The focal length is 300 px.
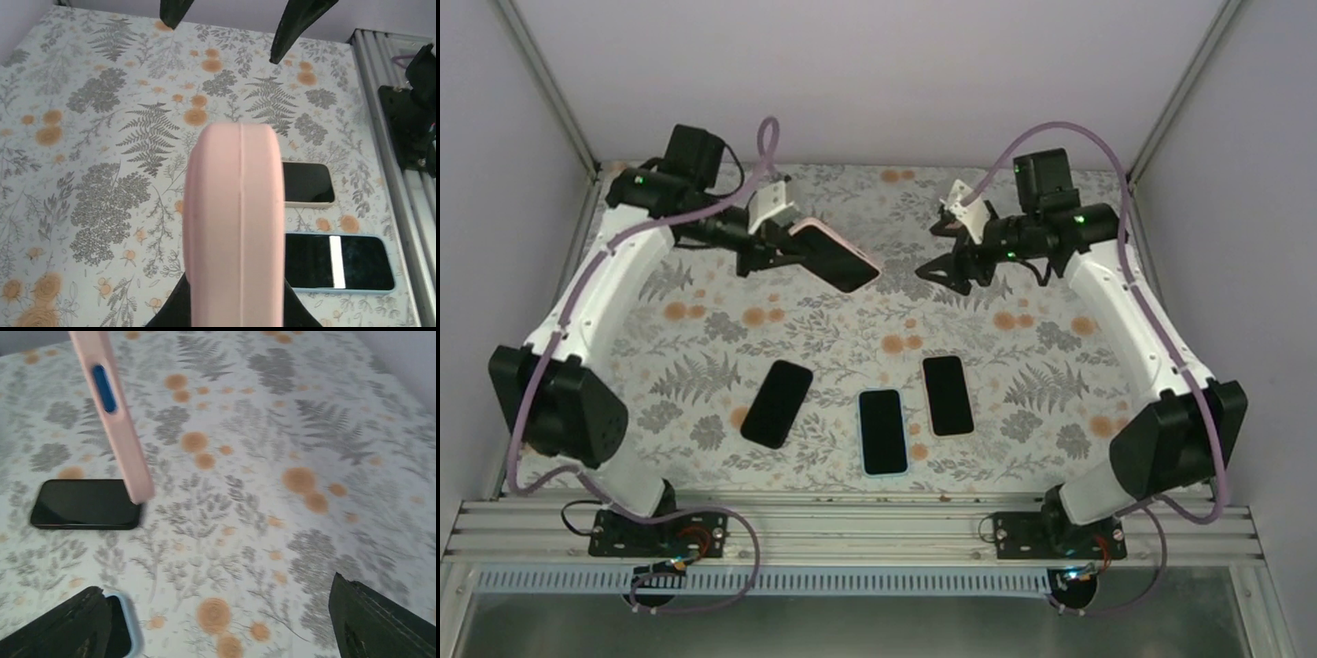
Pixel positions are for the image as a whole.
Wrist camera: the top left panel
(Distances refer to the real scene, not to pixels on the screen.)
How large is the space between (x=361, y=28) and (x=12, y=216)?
0.808 metres

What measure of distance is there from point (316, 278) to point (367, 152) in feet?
0.815

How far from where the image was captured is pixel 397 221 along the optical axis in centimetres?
42.8

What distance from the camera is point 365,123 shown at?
21.16 inches

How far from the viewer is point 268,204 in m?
0.065

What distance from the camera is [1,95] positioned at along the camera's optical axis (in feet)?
1.709

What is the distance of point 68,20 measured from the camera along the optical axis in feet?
2.169

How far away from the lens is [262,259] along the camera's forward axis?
6.5 cm

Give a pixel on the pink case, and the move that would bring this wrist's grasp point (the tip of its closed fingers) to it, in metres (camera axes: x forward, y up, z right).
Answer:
(235, 217), offset (-0.030, 0.022, -0.001)

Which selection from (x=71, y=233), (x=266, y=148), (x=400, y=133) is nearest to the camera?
(x=266, y=148)

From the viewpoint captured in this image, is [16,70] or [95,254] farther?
[16,70]

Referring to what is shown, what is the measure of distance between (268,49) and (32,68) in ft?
1.560

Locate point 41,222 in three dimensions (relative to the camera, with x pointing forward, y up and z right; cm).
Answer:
(39.7, -7.8, -23.5)

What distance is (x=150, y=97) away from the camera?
540 millimetres

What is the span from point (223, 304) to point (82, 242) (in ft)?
1.227

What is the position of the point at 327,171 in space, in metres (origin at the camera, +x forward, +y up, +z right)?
(0.458, -0.012, 0.172)

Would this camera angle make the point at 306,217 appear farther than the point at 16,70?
No

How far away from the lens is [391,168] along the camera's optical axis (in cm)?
47.9
